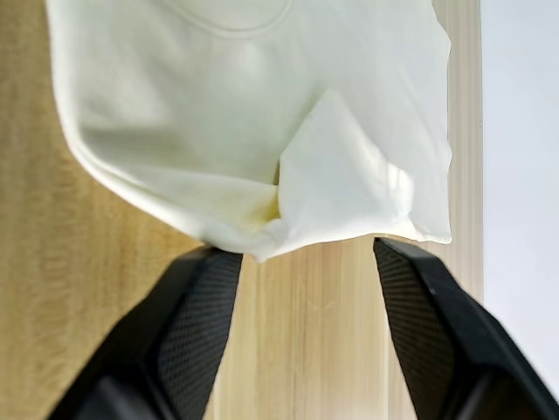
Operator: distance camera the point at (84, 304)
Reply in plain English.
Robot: About 3.6 in from the camera.
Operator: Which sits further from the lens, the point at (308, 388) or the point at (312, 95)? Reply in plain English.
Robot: The point at (308, 388).
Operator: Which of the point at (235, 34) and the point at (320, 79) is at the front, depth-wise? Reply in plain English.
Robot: It looks like the point at (235, 34) is nearer.
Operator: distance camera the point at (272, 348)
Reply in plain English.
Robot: Around 6.3 in.
